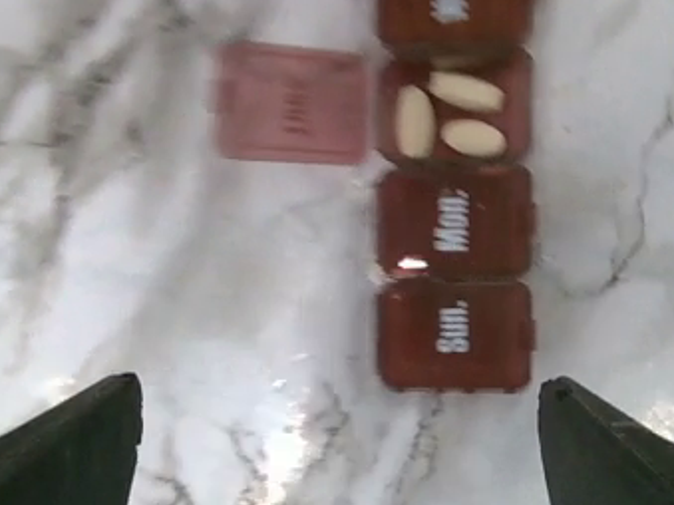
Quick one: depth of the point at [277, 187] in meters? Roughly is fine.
Close to 0.23m.

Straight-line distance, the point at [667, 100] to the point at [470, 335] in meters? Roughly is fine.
My estimate is 0.08m.

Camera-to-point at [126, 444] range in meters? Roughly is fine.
That's 0.14m.

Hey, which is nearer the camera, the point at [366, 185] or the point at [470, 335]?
The point at [470, 335], I think.

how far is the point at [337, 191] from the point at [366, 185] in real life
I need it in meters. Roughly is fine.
Best guess: 0.01m.

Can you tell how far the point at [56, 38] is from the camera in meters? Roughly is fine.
I'd estimate 0.24m.

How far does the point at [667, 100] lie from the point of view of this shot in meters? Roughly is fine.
Roughly 0.20m from the viewpoint.

